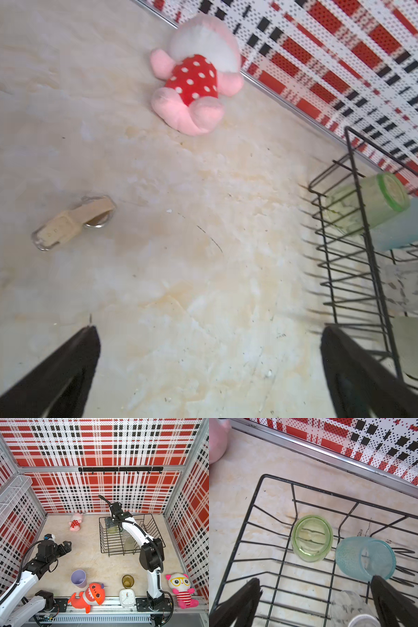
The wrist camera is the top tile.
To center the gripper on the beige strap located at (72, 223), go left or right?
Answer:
In this image, the beige strap located at (72, 223) sits on the gripper's left.
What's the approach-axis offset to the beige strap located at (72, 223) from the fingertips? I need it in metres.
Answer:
Looking down the gripper's axis, the fingertips are behind the beige strap located at (72, 223) by 0.123 m.
